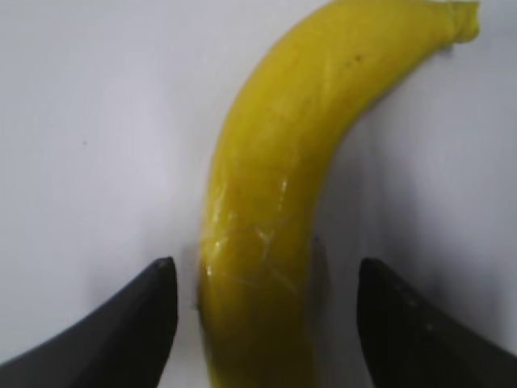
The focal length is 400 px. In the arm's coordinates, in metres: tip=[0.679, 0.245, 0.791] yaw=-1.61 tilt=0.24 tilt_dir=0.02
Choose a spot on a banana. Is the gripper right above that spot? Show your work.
Banana: pixel (289, 117)
Where the gripper would land: (268, 289)
Error right in the image ≈ 0.005 m
Error up in the image ≈ 0.051 m
Image right, in the arm's axes = (cos(yaw), sin(yaw)) = (cos(-1.61), sin(-1.61)) = (-0.039, -0.999)
Image up, in the arm's axes = (-sin(yaw), cos(yaw)) = (0.999, -0.039)
Move = error right × image right + error up × image up = 0.005 × (-0.039, -0.999) + 0.051 × (0.999, -0.039) = (0.051, -0.007) m
Goal = tip + move = (0.679, 0.245) + (0.051, -0.007) = (0.730, 0.238) m
Length of the move = √(0.051² + (-0.007)²) = 0.051 m
Lined up (within 0.02 m)? 0.051 ≥ 0.02, so no
